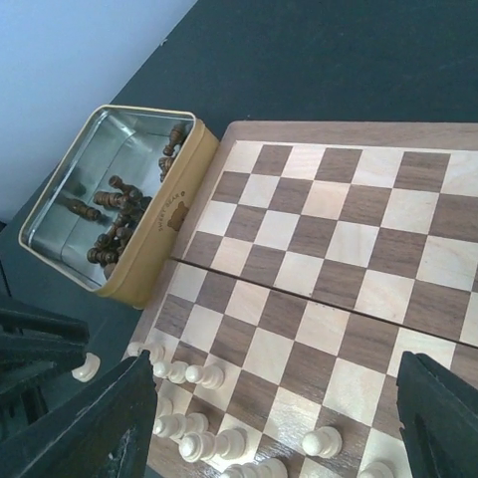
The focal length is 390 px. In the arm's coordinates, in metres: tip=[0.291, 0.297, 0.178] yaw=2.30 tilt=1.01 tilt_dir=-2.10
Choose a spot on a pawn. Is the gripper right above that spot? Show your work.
Pawn: pixel (323, 443)
Going straight down, the gripper lands at: (392, 413)
Offset right in the image: about -0.034 m
Offset up in the image: about -0.015 m
Image right, in the arm's axes = (cos(yaw), sin(yaw)) = (cos(2.30), sin(2.30)) = (-0.666, 0.746)
Image up, in the arm's axes = (-sin(yaw), cos(yaw)) = (-0.746, -0.666)
Move = offset right * image right + offset up * image up = -0.034 * (-0.666, 0.746) + (-0.015) * (-0.746, -0.666) = (0.034, -0.015) m
Target = tip + move = (0.291, 0.297) + (0.034, -0.015) = (0.325, 0.282) m
Distance to move = sqrt(0.034^2 + (-0.015)^2) = 0.037 m
Lined up (within 0.02 m)? 0.037 >= 0.02, so no
